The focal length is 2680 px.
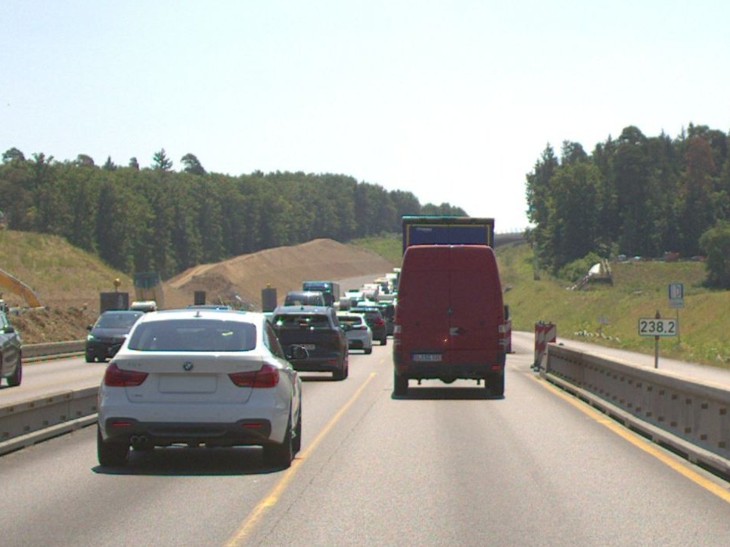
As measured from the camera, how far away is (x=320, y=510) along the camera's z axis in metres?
20.1

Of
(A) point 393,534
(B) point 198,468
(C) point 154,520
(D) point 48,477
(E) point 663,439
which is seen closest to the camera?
(A) point 393,534

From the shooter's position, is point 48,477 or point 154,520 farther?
point 48,477

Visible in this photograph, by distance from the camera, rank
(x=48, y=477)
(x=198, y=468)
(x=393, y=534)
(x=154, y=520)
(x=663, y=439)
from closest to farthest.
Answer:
(x=393, y=534), (x=154, y=520), (x=48, y=477), (x=198, y=468), (x=663, y=439)

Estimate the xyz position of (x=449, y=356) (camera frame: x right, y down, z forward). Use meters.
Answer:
(1.44, 1.41, 45.54)

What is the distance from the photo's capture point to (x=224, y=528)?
18.5m

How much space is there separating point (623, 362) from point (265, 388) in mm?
18053

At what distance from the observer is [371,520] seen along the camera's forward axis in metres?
19.2

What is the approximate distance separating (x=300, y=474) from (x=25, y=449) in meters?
4.05

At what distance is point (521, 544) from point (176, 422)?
7.19 metres

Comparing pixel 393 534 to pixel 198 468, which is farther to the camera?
pixel 198 468

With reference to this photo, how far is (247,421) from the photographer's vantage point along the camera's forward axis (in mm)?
23980

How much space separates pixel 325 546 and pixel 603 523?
277 centimetres

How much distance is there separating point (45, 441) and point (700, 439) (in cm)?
697

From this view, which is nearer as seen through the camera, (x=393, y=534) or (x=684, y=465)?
(x=393, y=534)

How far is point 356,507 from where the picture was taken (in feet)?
66.7

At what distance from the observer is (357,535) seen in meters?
18.0

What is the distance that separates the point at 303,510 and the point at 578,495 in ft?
9.19

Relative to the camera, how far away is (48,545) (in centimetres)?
1700

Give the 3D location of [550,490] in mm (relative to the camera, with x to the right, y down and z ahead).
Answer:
(1548, 1801, 22264)

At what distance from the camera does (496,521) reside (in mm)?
19040

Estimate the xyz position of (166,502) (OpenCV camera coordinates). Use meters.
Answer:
(-1.55, 1.78, 21.05)

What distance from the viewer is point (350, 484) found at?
23300 millimetres
